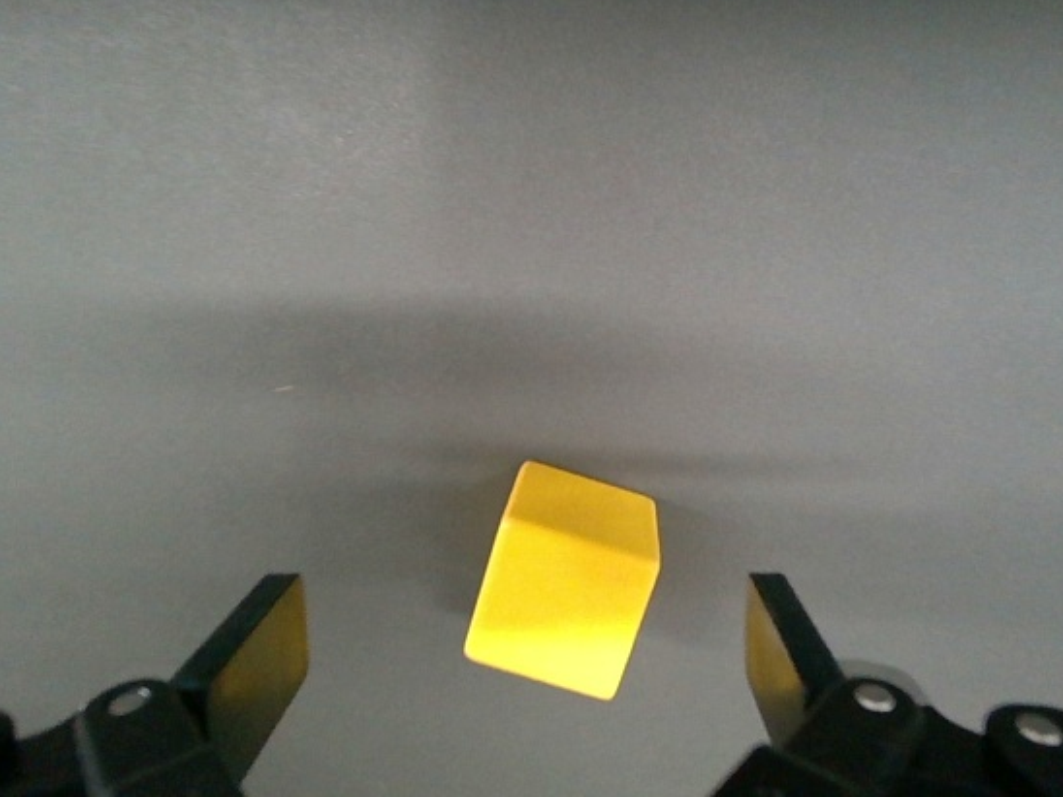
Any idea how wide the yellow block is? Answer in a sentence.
I'd estimate 0.049 m.
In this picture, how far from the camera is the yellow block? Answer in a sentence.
That's 0.224 m.
